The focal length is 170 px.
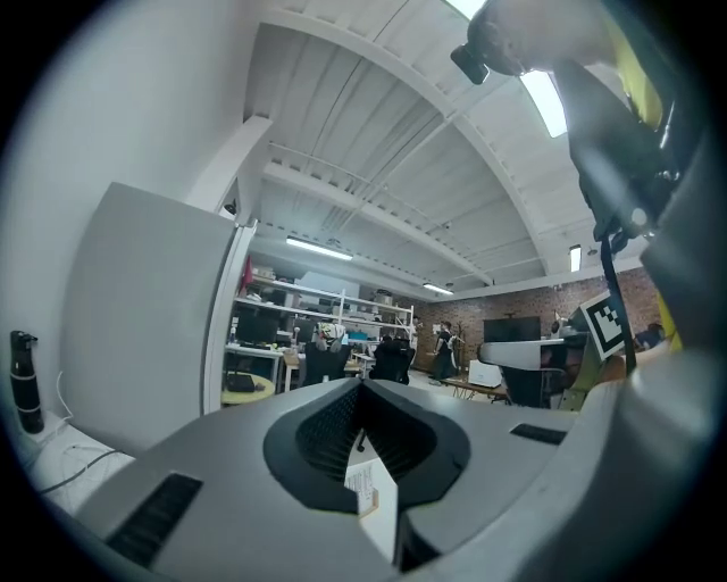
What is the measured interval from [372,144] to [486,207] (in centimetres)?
167.7

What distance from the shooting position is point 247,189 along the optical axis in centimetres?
132.8

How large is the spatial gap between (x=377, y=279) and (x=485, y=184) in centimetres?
320.0

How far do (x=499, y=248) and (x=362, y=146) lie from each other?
2.940 meters

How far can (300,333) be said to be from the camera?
245.6 cm

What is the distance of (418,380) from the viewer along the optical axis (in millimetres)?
4207

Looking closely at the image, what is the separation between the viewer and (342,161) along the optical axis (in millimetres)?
1626

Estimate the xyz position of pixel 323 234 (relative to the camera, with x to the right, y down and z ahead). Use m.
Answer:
(-0.770, -1.076, 3.177)

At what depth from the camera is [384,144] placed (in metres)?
1.378

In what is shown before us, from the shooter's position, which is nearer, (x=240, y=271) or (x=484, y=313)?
(x=240, y=271)

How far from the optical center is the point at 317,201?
7.513ft

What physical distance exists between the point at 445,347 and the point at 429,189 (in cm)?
374.4

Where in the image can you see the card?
(358, 481)

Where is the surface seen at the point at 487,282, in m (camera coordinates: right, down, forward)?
(3.266, -0.209, 3.925)

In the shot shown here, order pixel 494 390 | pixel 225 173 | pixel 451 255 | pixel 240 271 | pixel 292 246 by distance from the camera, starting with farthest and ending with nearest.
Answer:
1. pixel 292 246
2. pixel 451 255
3. pixel 494 390
4. pixel 225 173
5. pixel 240 271

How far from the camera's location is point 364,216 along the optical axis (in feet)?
7.343

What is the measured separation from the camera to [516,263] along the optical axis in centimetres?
287.7

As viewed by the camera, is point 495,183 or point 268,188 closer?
point 495,183
